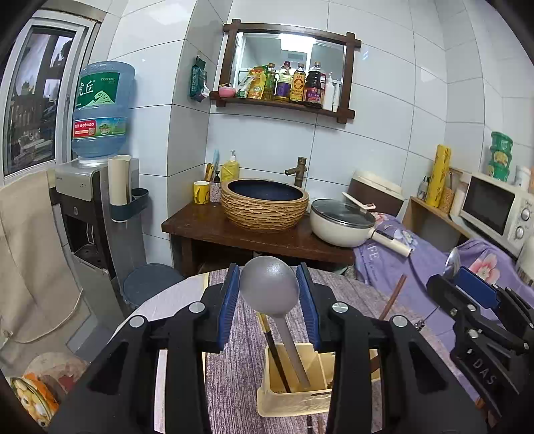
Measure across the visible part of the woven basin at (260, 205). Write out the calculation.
Actual span: about 34.0 cm
Edges: (221, 201), (305, 210)
Apparent span = sqrt((305 - 221)^2 + (210 - 201)^2) = 84 px
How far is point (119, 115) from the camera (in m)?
0.570
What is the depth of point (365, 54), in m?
0.804
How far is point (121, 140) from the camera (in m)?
0.649
